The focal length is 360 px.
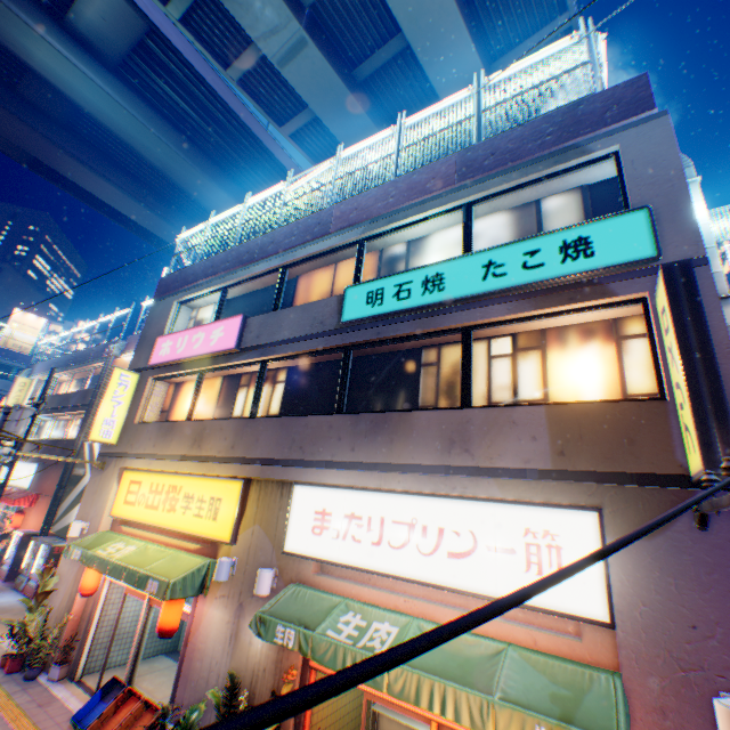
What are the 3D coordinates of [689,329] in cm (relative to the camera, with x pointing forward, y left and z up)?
(421, -375, 41)

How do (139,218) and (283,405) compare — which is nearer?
(283,405)

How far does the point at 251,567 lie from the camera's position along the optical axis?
7734 millimetres

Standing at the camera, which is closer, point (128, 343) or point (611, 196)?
point (611, 196)

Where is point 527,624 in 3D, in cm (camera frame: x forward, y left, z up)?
(507, -226, -361)

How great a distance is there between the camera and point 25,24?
1706 centimetres

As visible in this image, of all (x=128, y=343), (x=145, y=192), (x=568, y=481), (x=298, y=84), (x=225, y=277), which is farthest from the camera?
(x=145, y=192)

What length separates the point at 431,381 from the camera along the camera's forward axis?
7398 mm

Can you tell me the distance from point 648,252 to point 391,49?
17.0 metres

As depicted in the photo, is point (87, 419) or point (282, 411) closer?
point (282, 411)

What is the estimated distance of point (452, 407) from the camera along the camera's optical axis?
643 cm

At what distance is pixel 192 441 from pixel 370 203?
7.94m

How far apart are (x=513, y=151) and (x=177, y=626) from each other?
41.1 feet

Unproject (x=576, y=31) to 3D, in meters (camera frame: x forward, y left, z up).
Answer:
(15.40, -8.93, 14.08)

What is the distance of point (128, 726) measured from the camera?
7.44 m

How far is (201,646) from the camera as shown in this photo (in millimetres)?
7707

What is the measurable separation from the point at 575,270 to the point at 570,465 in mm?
3103

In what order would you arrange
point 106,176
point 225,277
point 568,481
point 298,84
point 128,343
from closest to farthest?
1. point 568,481
2. point 225,277
3. point 298,84
4. point 128,343
5. point 106,176

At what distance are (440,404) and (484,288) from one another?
233cm

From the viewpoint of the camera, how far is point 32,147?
77.5 feet

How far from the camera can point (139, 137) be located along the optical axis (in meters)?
22.1

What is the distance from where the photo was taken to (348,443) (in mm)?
7195

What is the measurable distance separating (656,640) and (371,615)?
3.68 metres
